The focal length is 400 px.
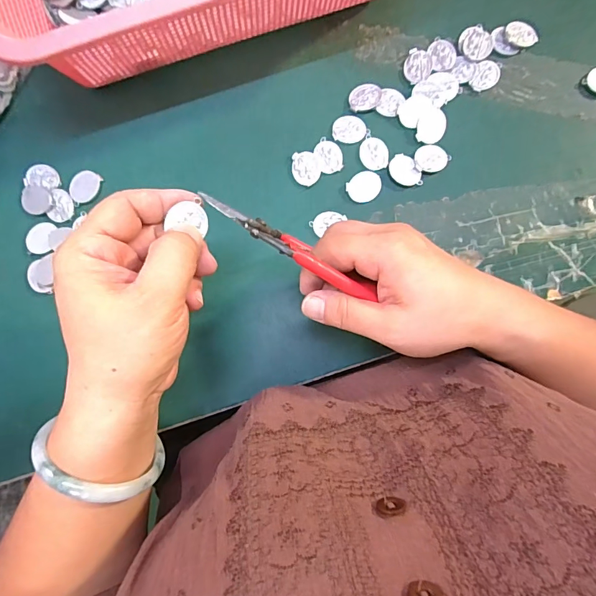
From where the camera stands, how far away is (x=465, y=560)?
0.144 metres

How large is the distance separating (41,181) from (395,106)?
0.274 meters

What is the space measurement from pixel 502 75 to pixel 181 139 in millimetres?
252

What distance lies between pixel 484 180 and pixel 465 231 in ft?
0.137

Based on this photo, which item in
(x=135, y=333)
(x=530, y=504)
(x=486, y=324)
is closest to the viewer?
(x=530, y=504)

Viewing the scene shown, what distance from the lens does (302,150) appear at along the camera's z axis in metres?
0.310

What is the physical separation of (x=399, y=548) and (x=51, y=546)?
18.0 centimetres

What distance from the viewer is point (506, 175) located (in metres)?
0.306

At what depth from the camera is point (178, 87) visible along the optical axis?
324 mm

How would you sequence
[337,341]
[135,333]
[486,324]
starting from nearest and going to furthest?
[135,333] < [486,324] < [337,341]

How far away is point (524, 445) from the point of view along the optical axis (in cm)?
16.6

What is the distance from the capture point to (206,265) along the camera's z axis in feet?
0.718

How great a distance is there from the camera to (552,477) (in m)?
0.151

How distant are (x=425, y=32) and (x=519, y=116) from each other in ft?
0.322

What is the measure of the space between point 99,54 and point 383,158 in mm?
215

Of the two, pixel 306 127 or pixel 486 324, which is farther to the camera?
pixel 306 127

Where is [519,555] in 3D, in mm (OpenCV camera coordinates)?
(80, 94, 137)

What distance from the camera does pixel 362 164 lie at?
0.308m

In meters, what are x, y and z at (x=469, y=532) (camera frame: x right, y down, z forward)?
(0.068, 0.093, 0.150)

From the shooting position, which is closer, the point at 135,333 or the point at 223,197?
the point at 135,333

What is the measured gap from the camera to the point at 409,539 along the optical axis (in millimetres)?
151

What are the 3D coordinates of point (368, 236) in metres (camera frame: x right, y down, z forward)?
(0.039, -0.033, 0.220)

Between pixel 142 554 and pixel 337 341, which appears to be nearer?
pixel 142 554
